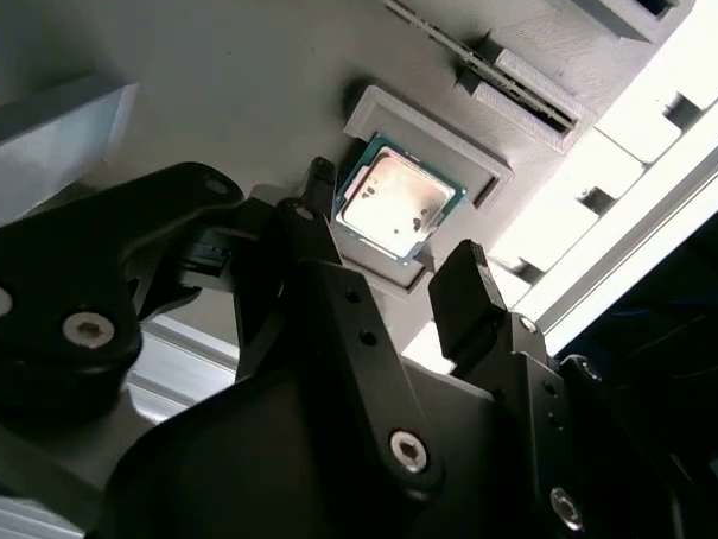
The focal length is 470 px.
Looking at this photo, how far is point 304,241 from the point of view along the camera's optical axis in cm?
10.4

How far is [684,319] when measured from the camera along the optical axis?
1.221 m

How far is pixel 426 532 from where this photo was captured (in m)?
0.062

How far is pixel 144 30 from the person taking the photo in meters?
0.150

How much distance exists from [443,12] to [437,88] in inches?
0.88

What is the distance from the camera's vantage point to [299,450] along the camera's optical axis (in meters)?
0.067

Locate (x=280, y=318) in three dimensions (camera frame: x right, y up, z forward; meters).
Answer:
(-0.017, -0.010, 0.100)

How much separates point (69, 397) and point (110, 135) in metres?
0.132

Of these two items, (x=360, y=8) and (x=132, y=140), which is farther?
(x=132, y=140)

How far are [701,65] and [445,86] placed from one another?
8.8 centimetres

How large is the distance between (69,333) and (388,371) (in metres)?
0.047

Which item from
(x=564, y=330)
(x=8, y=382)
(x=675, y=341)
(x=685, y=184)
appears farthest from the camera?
(x=675, y=341)

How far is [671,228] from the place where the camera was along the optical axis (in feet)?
0.613

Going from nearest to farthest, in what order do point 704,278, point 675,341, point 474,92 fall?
point 474,92, point 704,278, point 675,341

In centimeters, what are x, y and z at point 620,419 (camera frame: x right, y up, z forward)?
(5.6, -3.2, 10.0)

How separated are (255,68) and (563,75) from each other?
0.333ft

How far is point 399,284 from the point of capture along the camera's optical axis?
187mm

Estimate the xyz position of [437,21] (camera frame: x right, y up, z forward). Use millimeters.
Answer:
(25, 77, 146)

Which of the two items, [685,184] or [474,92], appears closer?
[474,92]

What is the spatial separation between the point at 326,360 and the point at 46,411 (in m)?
0.040

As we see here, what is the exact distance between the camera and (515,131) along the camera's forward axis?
0.536 feet

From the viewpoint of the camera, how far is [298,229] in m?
0.107

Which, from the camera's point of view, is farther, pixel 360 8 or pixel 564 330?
pixel 564 330
